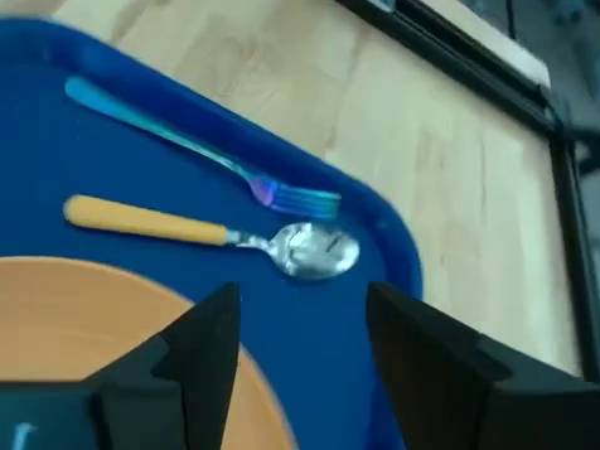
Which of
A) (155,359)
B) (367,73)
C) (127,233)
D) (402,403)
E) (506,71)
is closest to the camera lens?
(155,359)

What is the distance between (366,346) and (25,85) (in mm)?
284

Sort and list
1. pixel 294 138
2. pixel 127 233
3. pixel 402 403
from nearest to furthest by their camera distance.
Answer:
pixel 402 403 < pixel 127 233 < pixel 294 138

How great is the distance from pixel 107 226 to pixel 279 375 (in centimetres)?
13.6

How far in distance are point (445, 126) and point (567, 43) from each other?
137.05 inches

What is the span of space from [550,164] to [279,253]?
421 millimetres

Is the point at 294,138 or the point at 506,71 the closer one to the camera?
the point at 294,138

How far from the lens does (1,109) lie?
0.23 meters

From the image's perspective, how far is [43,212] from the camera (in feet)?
0.72

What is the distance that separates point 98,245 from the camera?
22.7 centimetres

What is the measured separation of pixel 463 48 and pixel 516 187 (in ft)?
0.60

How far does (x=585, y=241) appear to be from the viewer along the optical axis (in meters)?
0.46

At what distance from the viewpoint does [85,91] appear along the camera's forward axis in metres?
0.26

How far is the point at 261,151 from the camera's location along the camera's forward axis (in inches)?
11.78

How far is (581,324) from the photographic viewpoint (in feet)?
1.37

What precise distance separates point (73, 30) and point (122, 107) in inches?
2.17

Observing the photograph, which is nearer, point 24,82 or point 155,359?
point 155,359

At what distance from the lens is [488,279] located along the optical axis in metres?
0.39

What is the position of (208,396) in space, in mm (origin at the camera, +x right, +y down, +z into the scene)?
(-16, 30, 70)

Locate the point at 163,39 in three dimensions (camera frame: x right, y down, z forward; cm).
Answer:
(-10.9, -14.7, 31.5)

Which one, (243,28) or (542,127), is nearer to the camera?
(243,28)

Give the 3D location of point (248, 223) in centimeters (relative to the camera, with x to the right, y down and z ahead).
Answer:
(-3.6, -0.1, 28.3)

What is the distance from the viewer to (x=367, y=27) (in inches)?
18.32
